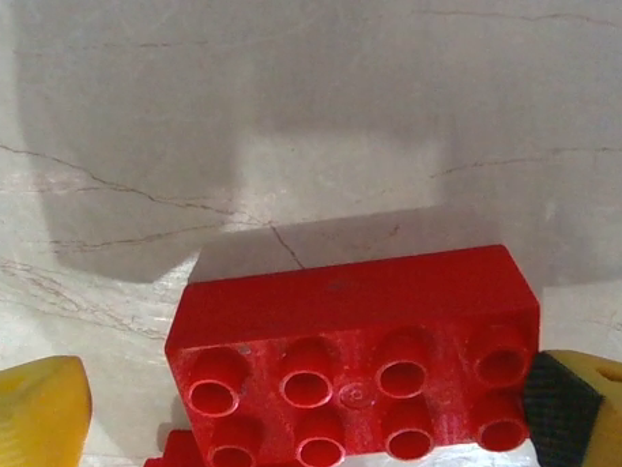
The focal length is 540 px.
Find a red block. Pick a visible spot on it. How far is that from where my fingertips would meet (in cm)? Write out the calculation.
Where the fingertips would meet: pixel (308, 383), depth ≈ 9.3 cm
Red block: pixel (402, 357), depth ≈ 8.7 cm
Ahead = object depth - fingertip depth = 8.7 - 9.3 = -0.6 cm
Right of the fingertips ≈ 1.5 cm
Down from the fingertips ≈ -0.6 cm
Distance = √(ahead² + right² + down²) = √((-0.6)² + 1.5² + (-0.6)²) = 1.7 cm
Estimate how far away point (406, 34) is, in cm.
8.6
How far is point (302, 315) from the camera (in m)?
0.10
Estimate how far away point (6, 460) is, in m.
0.07
